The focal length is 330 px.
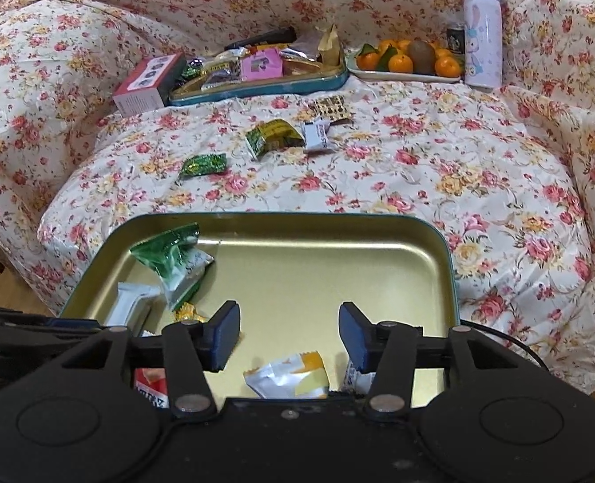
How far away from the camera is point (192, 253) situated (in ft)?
0.931

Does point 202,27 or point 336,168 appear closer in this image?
point 336,168

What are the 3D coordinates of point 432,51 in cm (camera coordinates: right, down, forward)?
(22.3, -30.7, 44.3)

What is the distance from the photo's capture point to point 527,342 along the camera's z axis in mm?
238

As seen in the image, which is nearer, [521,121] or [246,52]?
[521,121]

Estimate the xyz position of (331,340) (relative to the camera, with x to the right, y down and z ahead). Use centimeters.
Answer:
(2.5, 7.2, 23.2)

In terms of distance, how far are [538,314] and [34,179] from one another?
685mm

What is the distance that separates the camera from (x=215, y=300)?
0.880 feet

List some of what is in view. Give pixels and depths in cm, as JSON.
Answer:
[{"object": "small green packet", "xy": [203, 165], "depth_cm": 36.9}]

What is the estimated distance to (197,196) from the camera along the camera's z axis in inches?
14.08

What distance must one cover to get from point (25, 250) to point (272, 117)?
0.441m

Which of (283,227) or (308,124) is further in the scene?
(308,124)

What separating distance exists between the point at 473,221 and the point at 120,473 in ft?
1.007

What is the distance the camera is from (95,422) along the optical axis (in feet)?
0.146

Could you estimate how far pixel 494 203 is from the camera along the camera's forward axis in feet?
0.927

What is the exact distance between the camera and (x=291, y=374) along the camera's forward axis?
0.671ft

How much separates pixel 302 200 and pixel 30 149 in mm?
446

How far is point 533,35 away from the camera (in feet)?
1.078
